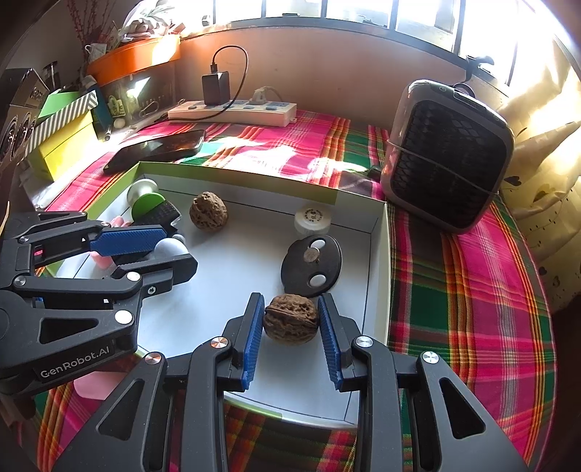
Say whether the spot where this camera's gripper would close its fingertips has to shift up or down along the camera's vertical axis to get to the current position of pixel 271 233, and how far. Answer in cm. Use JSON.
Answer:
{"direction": "up", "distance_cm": 4.4}

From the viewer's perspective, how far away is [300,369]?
4.37 inches

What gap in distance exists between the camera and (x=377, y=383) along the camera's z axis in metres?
0.057

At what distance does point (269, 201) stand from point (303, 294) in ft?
0.286

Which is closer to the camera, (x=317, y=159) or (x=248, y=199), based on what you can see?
(x=248, y=199)

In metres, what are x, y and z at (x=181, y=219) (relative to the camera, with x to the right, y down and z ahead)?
(-0.094, -0.021, 0.180)

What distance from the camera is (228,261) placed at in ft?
0.512

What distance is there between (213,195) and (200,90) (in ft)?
1.694

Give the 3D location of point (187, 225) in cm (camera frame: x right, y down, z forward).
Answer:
(-8.5, -1.6, 17.6)

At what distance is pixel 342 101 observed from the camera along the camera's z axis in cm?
39.4

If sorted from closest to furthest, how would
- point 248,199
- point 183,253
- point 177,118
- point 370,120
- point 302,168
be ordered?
point 183,253 < point 248,199 < point 302,168 < point 177,118 < point 370,120

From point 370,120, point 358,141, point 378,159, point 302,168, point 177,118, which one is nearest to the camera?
point 302,168

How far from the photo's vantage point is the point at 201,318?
0.127 m

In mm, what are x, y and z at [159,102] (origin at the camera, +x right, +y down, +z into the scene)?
(-343, -374, 431)

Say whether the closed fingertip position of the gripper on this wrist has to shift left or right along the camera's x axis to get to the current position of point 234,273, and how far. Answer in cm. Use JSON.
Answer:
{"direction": "left", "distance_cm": 3.9}

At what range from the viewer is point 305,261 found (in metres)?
0.137

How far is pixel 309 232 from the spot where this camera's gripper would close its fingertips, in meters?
0.053

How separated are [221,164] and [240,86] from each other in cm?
32.6

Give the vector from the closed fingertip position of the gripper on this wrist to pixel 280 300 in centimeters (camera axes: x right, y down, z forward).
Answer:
(-0.5, -0.7, -1.5)

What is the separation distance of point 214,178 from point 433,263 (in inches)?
8.02

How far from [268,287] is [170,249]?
0.230 ft

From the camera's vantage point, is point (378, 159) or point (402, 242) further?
point (378, 159)

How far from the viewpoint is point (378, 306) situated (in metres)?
0.114

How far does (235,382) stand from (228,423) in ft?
0.185

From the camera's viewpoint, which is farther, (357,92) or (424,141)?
(357,92)

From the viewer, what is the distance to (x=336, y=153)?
0.913 feet

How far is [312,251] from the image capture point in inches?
5.43
